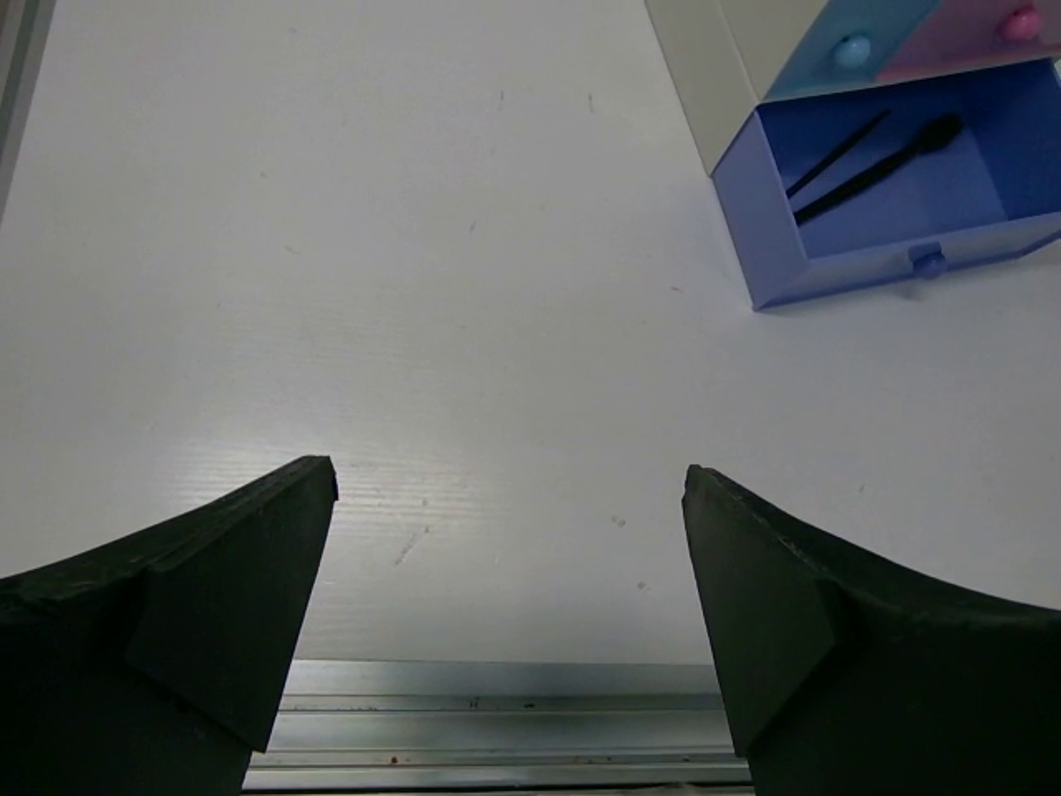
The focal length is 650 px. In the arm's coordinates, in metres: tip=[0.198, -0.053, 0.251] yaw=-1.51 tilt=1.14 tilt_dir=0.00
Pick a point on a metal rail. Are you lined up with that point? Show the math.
Metal rail: at (498, 722)
Going straight down, the gripper lands at: (466, 537)
Offset right in the image ≈ 0.022 m
Offset up in the image ≈ -0.103 m
Image right, in the arm's axes = (cos(yaw), sin(yaw)) = (cos(-1.51), sin(-1.51)) = (0.061, -0.998)
Image up, in the arm's axes = (-sin(yaw), cos(yaw)) = (0.998, 0.061)
Move = offset right · image right + offset up · image up = 0.022 · (0.061, -0.998) + (-0.103) · (0.998, 0.061) = (-0.101, -0.028) m
Goal = tip + move = (0.198, -0.053) + (-0.101, -0.028) = (0.097, -0.081) m
Length of the move = √((-0.101)² + (-0.028)²) = 0.105 m
Lined up (within 0.02 m)? 0.105 ≥ 0.02, so no
